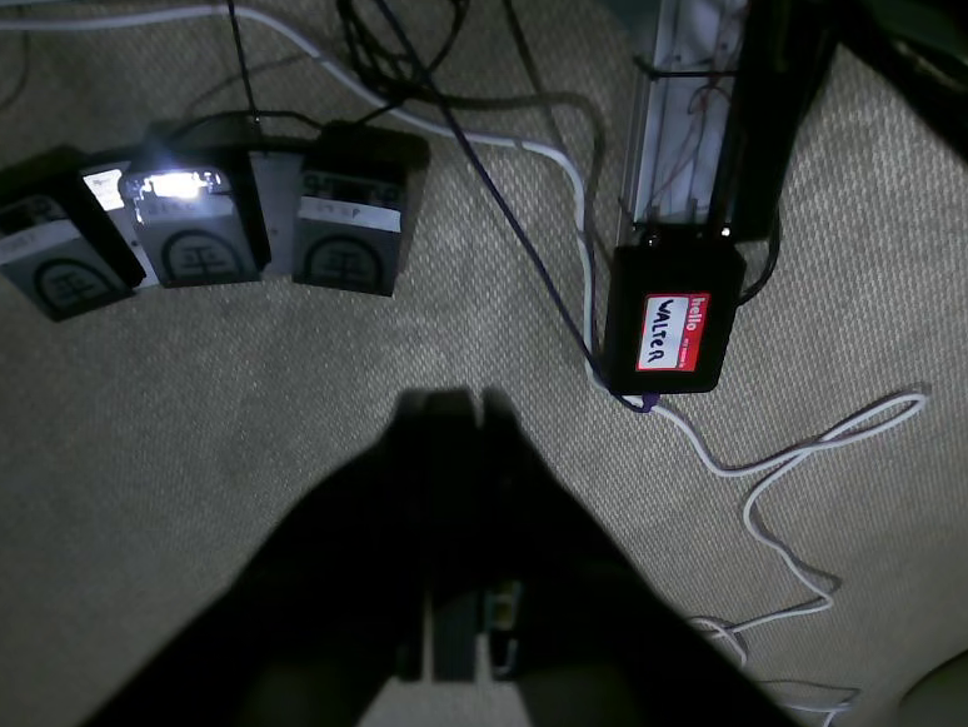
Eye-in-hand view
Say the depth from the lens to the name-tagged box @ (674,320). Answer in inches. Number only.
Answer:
21.0
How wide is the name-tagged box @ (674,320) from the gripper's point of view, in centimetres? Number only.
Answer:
10.0
